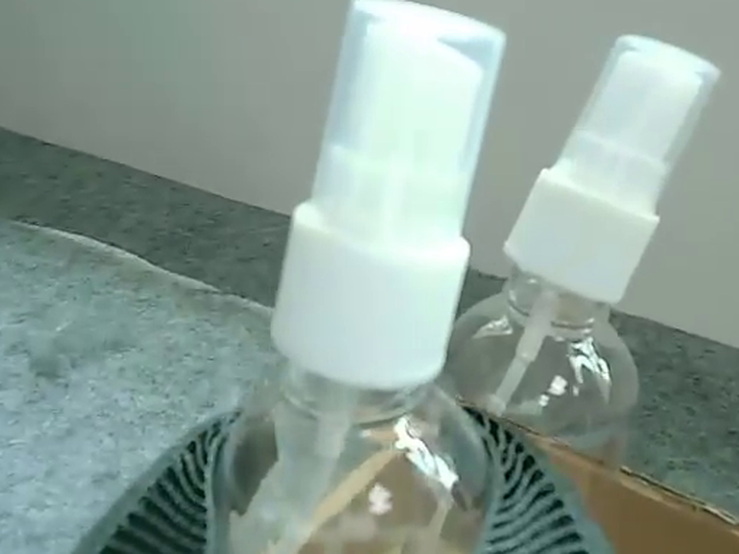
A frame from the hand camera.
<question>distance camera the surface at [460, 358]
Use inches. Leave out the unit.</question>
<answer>5.2</answer>
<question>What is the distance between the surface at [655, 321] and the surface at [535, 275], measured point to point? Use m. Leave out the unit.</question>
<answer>0.238</answer>
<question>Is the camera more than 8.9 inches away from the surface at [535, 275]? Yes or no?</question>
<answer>no</answer>
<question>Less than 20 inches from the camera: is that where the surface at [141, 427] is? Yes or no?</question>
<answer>yes</answer>
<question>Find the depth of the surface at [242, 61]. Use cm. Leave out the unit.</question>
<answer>37.7</answer>
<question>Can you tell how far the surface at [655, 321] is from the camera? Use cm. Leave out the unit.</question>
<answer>32.2</answer>
